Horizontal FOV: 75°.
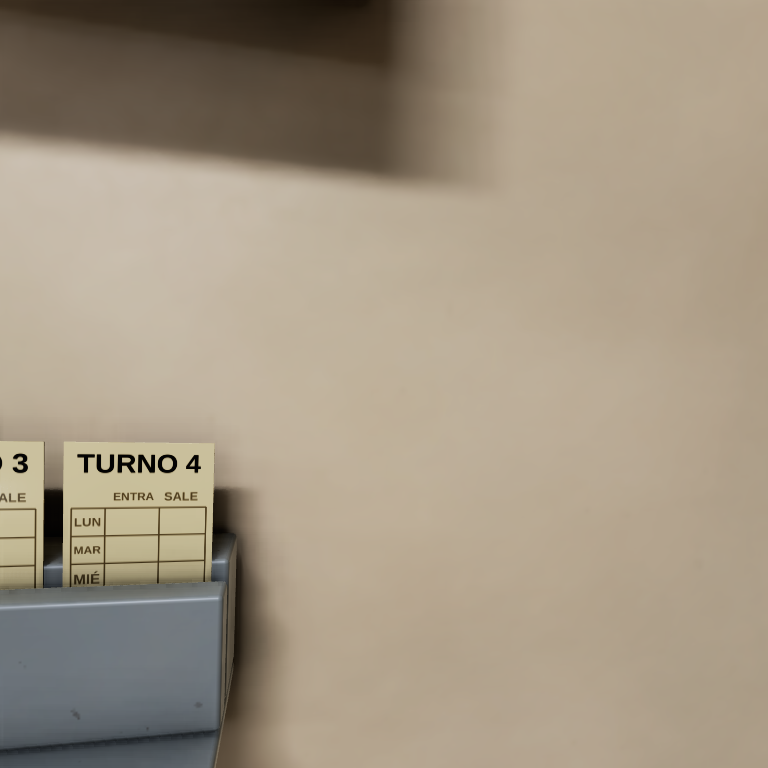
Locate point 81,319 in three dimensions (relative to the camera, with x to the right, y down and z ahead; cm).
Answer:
(-19.1, -4.1, 31.3)

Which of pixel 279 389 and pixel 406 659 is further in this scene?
pixel 406 659

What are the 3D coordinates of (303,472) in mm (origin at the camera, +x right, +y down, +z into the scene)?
(-56, 62, 347)

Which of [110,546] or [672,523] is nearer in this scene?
[110,546]

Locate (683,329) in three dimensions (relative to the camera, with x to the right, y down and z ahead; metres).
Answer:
(0.236, -0.043, 0.392)

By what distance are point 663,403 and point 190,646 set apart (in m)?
0.372

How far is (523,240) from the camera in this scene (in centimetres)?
36.2

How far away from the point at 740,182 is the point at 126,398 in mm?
482

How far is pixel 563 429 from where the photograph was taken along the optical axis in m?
0.380

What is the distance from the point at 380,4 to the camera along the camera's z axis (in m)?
0.331

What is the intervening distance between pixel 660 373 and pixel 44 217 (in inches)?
17.50

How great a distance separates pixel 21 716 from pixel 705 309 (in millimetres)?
519

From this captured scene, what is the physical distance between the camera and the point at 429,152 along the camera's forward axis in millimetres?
345

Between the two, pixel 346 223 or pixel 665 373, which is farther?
pixel 665 373

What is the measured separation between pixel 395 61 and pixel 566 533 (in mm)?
364

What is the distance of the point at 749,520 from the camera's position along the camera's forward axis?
0.418 meters

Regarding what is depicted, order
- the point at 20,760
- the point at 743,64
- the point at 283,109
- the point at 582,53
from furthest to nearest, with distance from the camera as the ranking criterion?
the point at 743,64
the point at 582,53
the point at 283,109
the point at 20,760

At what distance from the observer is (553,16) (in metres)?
0.353

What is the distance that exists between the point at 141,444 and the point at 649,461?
36.8 centimetres

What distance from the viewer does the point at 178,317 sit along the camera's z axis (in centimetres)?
32.4

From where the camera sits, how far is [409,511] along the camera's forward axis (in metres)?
0.363

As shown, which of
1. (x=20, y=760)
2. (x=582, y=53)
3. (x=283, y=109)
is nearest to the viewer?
(x=20, y=760)

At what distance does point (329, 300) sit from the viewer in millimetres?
340
